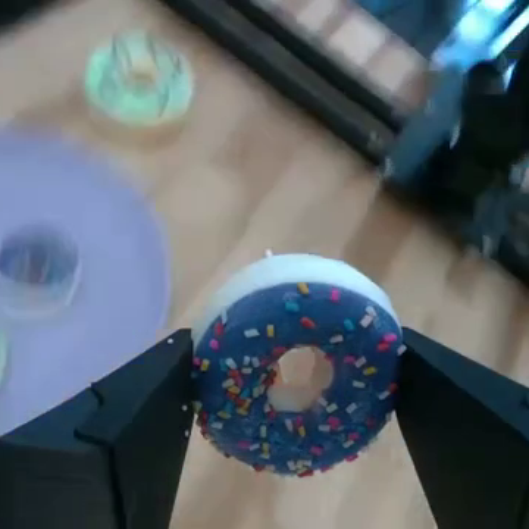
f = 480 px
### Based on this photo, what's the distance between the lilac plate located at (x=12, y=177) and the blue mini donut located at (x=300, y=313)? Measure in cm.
About 25.8 centimeters

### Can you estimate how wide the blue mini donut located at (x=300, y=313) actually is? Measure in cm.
About 4.1 centimeters

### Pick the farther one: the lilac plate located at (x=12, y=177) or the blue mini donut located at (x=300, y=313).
The lilac plate

